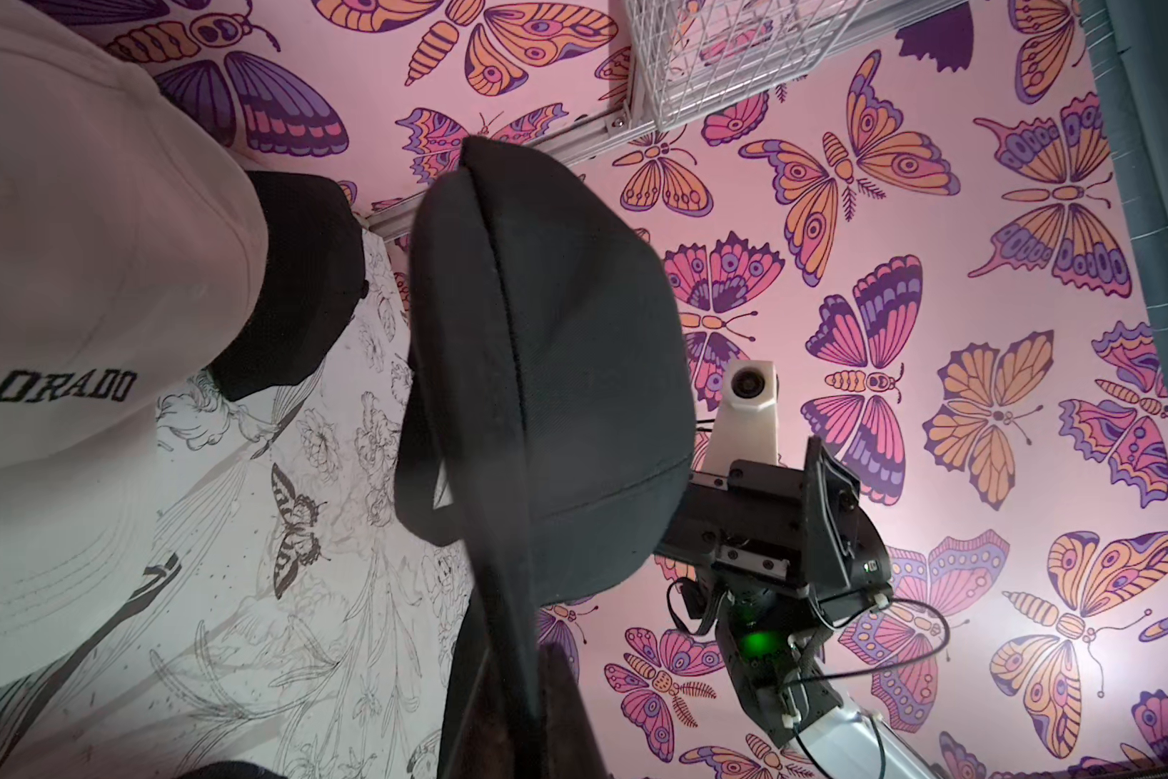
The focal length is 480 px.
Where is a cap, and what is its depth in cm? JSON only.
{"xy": [68, 225], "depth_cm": 15.2}
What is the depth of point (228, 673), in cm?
28.5
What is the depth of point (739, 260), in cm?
68.1
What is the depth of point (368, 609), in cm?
42.8
